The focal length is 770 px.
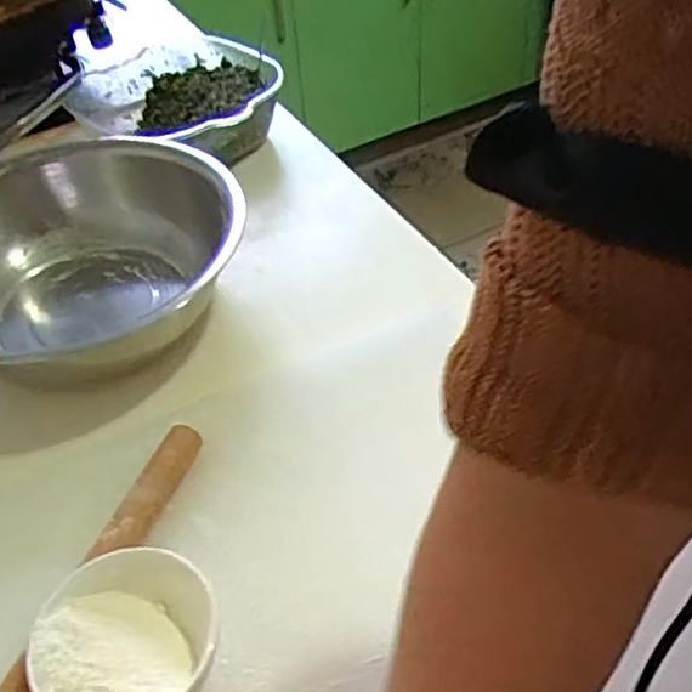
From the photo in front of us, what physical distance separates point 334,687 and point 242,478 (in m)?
0.174

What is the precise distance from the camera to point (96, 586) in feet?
1.632

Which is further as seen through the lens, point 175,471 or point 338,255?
point 338,255

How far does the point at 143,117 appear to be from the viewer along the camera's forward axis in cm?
102.8

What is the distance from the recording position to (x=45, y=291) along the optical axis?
79.1 cm

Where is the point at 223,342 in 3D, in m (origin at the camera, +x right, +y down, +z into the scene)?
(-0.112, -0.003, 0.697)

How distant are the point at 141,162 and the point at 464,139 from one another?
167.6cm

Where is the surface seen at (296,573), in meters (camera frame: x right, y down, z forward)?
(-0.035, 0.159, 0.534)

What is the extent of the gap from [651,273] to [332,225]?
64.5 centimetres

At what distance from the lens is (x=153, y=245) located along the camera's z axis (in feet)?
2.722

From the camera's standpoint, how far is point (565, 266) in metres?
0.254

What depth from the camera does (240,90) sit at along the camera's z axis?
3.091 ft

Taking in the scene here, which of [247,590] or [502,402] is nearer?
[502,402]

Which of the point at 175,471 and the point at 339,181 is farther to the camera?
the point at 339,181

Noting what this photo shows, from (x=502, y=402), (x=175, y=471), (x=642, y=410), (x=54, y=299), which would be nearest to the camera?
(x=642, y=410)

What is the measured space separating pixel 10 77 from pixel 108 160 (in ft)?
1.469

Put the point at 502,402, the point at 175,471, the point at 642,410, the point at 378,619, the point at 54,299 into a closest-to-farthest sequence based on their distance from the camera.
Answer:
the point at 642,410 < the point at 502,402 < the point at 378,619 < the point at 175,471 < the point at 54,299

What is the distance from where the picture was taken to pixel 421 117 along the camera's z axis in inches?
90.15

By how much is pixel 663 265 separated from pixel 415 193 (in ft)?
6.516

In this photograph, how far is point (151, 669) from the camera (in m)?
0.457

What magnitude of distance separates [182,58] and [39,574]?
29.09 inches

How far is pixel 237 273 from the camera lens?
78.1cm

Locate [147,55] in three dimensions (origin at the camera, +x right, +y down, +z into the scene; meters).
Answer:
(-0.266, -0.390, 1.019)
